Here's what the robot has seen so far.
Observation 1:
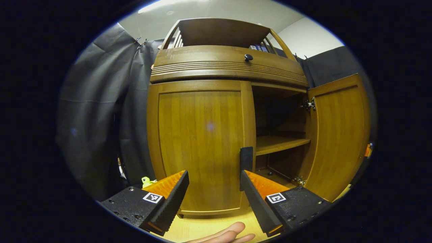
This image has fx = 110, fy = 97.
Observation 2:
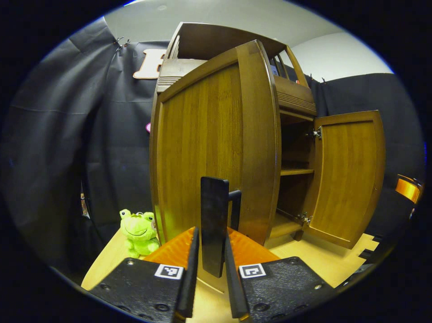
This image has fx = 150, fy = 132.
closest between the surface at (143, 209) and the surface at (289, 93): the surface at (289, 93)
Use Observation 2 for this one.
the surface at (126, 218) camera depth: 4.9 in
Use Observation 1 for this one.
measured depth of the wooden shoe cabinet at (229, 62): 9.3 in
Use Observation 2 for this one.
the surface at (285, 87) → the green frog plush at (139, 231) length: 9.8 in
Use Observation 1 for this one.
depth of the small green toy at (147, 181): 11.0 in
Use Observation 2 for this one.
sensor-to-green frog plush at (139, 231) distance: 4.8 in
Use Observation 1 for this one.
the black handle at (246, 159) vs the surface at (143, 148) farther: the surface at (143, 148)
